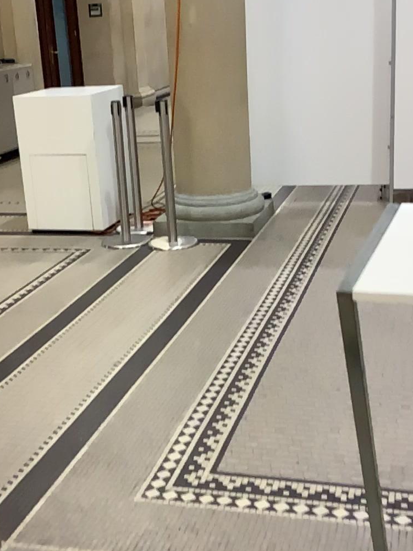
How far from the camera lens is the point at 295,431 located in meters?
3.23

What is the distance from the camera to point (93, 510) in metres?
2.81

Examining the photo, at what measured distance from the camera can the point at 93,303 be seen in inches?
185

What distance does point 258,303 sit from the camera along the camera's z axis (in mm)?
4550

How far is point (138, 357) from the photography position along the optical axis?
13.0ft

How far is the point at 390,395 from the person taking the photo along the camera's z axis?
3480mm

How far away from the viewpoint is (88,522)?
9.00 ft

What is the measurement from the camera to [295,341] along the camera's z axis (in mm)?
4062
